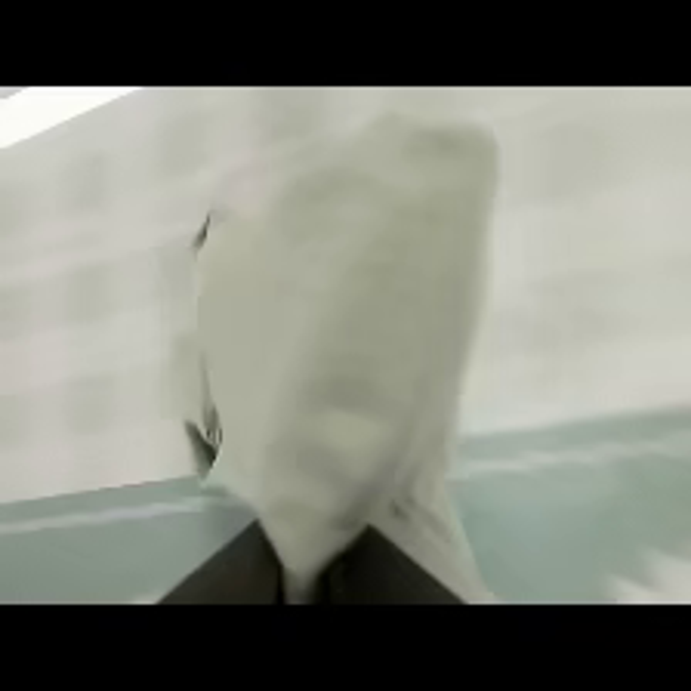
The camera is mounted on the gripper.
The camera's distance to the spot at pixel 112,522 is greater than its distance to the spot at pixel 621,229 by 5.3 in.
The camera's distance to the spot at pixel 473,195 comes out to 15.6 in.
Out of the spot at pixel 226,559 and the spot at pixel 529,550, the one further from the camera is the spot at pixel 529,550.
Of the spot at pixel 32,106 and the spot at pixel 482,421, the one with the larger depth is the spot at pixel 32,106.
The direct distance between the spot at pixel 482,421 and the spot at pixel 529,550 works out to 2.8 in.
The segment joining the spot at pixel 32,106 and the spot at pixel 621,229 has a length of 16.8 in.
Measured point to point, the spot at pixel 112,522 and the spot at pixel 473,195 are 12.6 in apart.
